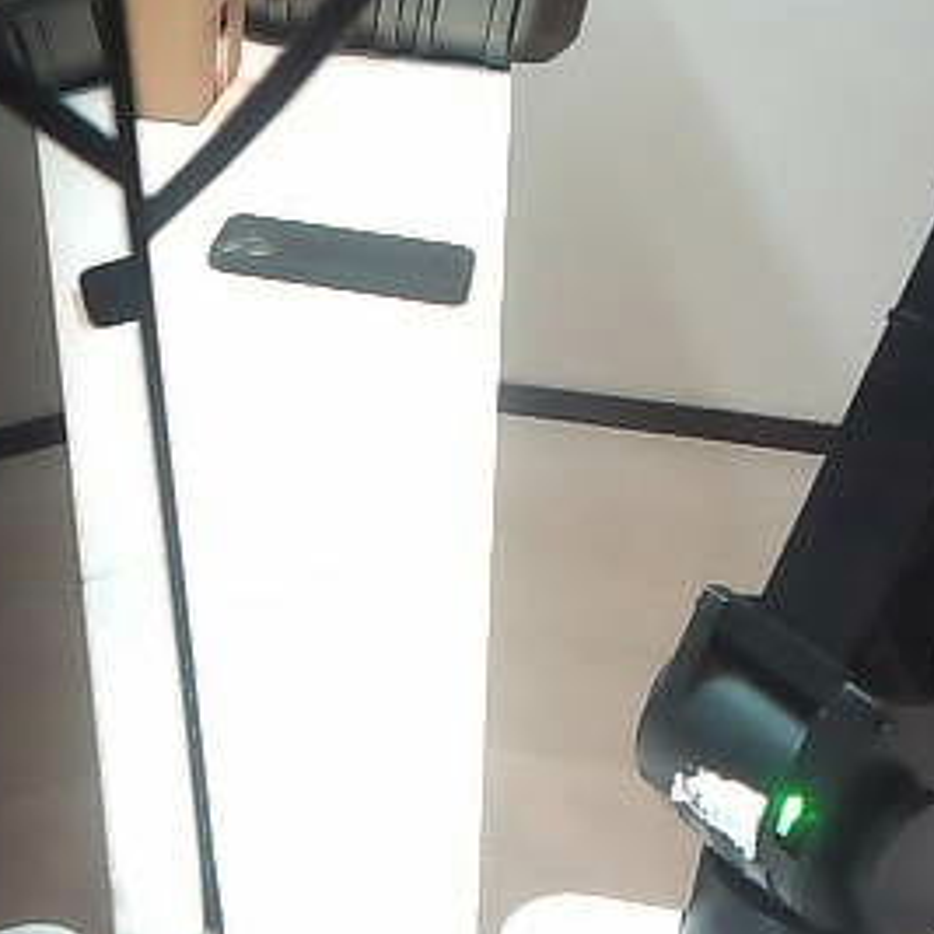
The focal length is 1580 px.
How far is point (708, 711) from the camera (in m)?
0.435
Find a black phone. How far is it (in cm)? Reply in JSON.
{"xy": [309, 253], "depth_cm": 99.9}
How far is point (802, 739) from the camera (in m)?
0.411
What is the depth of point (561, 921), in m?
0.529
